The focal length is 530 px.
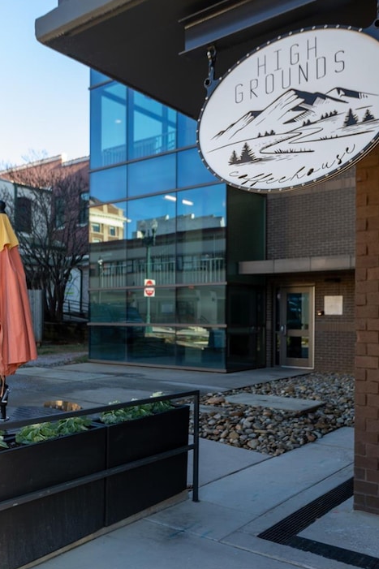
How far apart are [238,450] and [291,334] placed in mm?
8766

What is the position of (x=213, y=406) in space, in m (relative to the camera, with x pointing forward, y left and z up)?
(8.75, -0.39, -2.04)

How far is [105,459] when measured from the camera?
3.67 meters

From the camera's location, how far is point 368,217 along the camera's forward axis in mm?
4318

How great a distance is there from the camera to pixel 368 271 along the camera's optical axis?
14.1ft

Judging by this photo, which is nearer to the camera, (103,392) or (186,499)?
(186,499)

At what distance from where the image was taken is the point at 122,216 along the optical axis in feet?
51.9

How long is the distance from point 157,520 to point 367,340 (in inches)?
86.5

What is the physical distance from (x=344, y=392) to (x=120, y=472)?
7322 mm

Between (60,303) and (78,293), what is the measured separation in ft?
15.0

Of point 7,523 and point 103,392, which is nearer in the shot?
point 7,523

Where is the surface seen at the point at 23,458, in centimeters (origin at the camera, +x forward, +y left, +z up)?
(320, 101, -106)

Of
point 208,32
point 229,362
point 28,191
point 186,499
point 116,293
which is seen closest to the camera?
point 208,32

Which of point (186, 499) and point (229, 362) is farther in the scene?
point (229, 362)

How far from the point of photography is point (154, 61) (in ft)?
11.8

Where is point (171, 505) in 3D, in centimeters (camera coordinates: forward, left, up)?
(433, 15, -184)

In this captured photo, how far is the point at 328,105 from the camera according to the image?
8.17ft

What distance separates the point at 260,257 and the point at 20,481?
11.9 meters

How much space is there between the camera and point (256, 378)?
12.4m

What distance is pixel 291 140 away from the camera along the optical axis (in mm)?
2606

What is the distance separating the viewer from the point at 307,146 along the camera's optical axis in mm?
2539

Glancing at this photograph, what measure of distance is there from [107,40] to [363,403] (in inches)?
128

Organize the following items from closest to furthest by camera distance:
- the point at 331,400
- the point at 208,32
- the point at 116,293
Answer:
the point at 208,32, the point at 331,400, the point at 116,293
